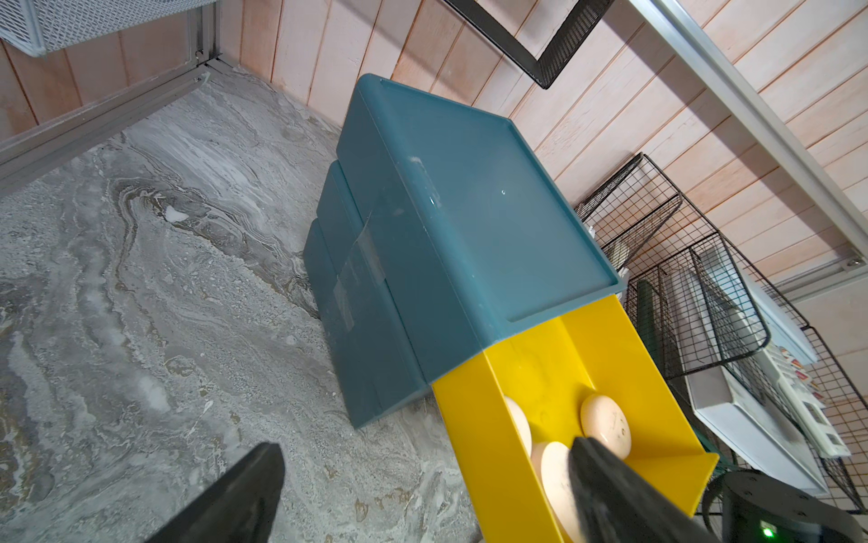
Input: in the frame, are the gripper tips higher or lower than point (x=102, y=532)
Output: The gripper tips are higher in the frame.
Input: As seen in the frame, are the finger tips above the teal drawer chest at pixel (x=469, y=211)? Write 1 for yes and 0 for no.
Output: 0.
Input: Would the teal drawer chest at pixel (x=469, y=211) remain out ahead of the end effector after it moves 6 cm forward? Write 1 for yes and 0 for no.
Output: 1
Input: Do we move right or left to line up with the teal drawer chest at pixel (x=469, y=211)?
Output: Should be right.
